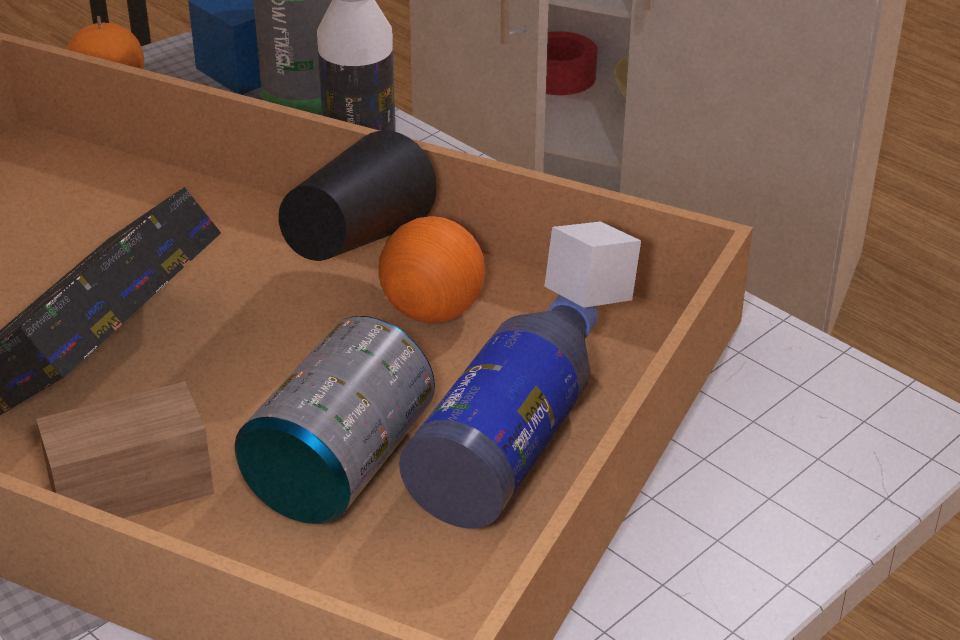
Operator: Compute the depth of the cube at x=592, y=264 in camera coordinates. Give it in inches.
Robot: 38.6 in
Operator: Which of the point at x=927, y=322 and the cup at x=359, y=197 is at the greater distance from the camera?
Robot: The point at x=927, y=322
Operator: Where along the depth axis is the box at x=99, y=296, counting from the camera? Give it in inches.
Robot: 37.8 in
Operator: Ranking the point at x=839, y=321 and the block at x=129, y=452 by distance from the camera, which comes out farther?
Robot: The point at x=839, y=321
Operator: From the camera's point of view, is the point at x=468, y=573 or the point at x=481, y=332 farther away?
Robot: The point at x=481, y=332
